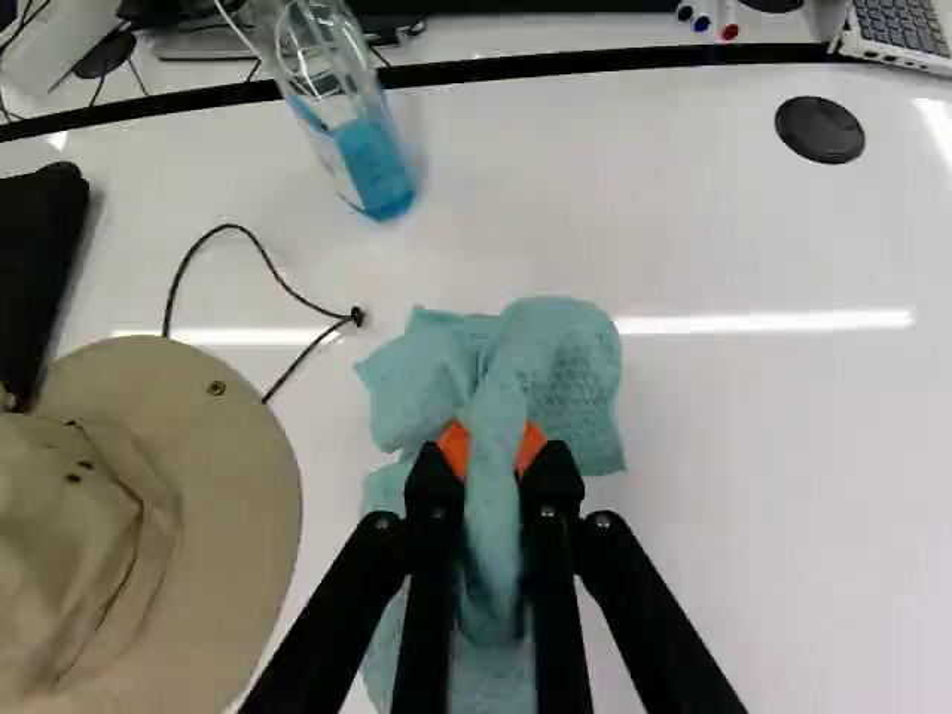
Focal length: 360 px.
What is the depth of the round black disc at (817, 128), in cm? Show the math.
Physical size ~ 9.0 cm
Opposite edges: (778, 109), (862, 151)
Apparent size = sqrt((862 - 778)**2 + (151 - 109)**2) = 94 px
Distance from the camera = focal length * physical size / apparent size = 360 * 9.0 / 94 = 34.5 cm
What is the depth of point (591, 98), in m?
0.368
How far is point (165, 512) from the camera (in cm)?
23.8
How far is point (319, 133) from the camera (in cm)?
24.8
